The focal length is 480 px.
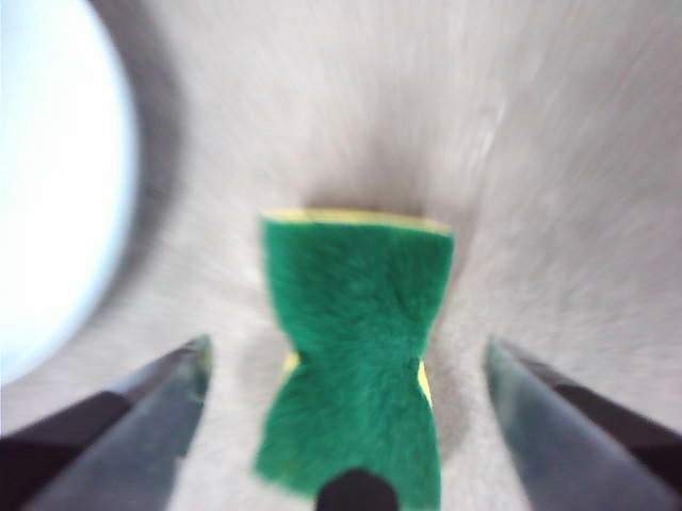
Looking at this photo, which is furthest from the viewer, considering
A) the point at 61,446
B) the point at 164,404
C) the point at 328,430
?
the point at 328,430

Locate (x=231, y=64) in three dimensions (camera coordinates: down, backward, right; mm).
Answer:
(-80, -203, -49)

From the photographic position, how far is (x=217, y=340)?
206 mm

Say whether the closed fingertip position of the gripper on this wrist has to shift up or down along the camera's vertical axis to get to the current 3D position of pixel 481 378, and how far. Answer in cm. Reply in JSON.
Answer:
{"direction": "down", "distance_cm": 2.4}

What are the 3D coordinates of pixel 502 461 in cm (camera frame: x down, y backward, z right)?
(2.4, -5.6, 1.8)

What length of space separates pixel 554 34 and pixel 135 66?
0.567 ft

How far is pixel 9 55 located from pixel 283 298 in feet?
0.550

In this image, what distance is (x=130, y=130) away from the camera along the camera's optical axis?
192 millimetres

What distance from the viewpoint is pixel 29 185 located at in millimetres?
211

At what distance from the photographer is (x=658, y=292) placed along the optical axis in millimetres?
184

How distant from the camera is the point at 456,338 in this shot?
194 mm

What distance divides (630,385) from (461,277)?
76 mm

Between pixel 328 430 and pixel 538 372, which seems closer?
pixel 538 372

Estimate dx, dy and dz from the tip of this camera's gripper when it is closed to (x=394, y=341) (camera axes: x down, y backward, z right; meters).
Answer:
(0.004, -0.030, 0.016)

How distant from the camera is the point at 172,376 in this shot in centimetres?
9.0

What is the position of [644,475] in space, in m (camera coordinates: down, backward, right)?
(0.025, -0.054, 0.033)

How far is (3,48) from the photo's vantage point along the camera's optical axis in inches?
8.24

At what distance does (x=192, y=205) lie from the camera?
207 millimetres

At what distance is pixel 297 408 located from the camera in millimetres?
90

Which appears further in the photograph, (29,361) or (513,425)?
(29,361)

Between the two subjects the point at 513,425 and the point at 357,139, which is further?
the point at 357,139

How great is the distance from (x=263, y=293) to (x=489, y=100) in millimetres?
120

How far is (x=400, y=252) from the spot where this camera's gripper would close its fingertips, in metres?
0.041

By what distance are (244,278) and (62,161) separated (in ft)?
0.307

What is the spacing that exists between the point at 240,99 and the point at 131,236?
0.076 m

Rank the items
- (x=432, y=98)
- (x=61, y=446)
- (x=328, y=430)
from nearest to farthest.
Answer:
(x=61, y=446) → (x=328, y=430) → (x=432, y=98)

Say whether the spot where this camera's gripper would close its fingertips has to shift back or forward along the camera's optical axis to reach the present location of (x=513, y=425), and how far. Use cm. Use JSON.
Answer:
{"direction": "back", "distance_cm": 3.3}
